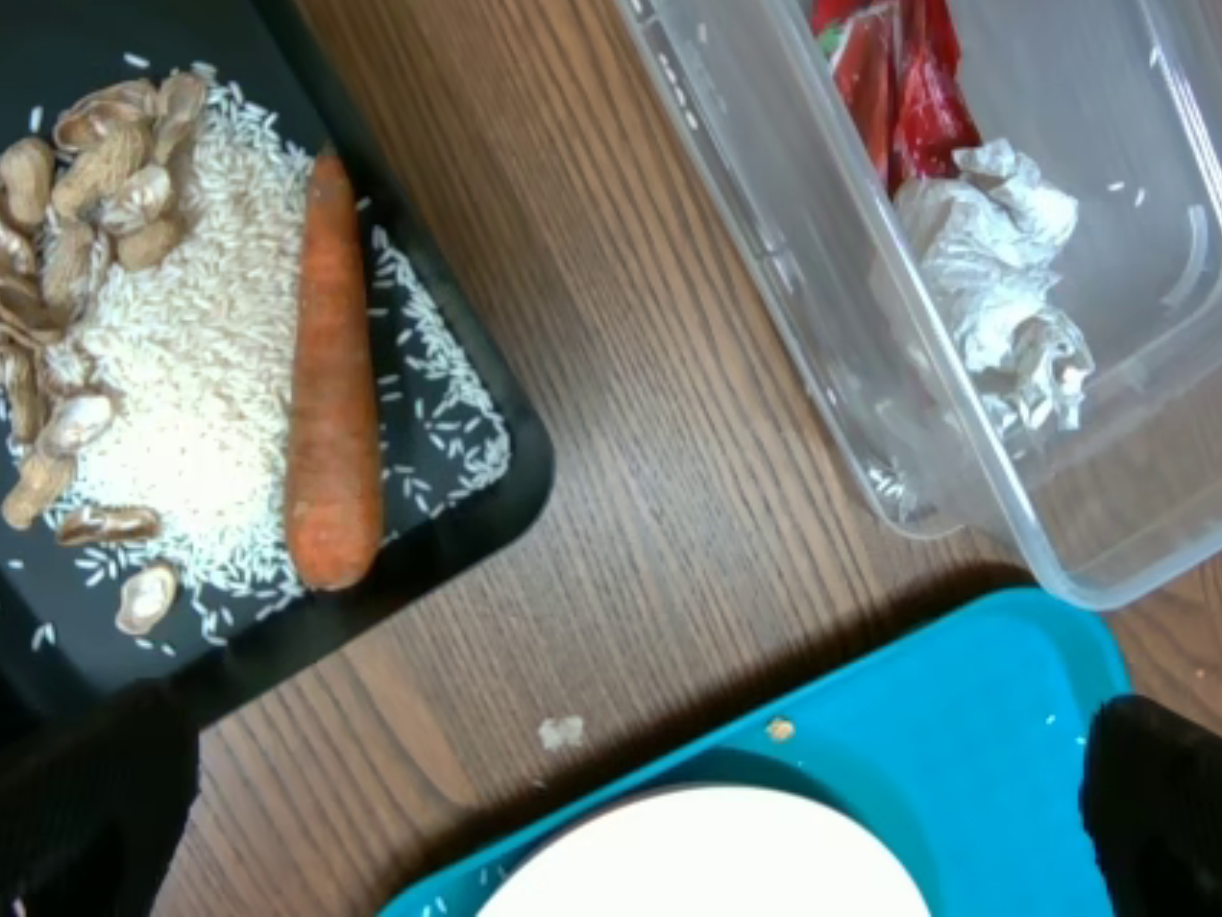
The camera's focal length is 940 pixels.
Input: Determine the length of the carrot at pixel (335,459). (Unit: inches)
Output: 4.9 inches
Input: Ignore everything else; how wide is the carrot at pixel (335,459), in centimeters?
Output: 2.1 centimeters
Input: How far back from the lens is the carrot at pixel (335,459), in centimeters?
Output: 26.5 centimeters
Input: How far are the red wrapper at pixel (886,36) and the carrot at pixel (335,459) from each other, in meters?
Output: 0.210 meters
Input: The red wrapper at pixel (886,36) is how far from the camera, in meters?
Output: 0.290 meters
